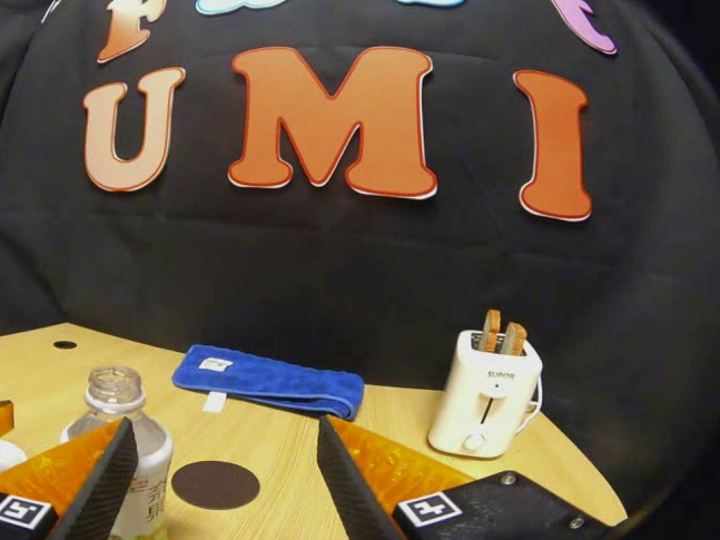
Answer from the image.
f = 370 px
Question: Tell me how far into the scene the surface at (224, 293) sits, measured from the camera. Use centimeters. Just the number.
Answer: 63.8

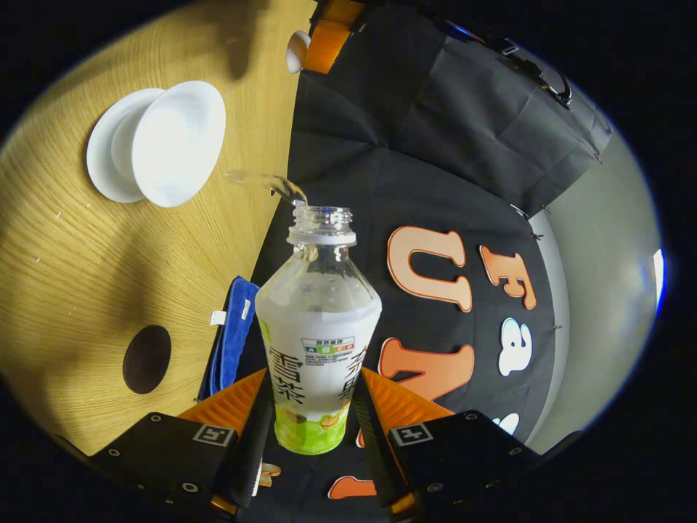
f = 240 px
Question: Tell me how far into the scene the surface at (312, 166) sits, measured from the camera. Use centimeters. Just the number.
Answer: 78.5

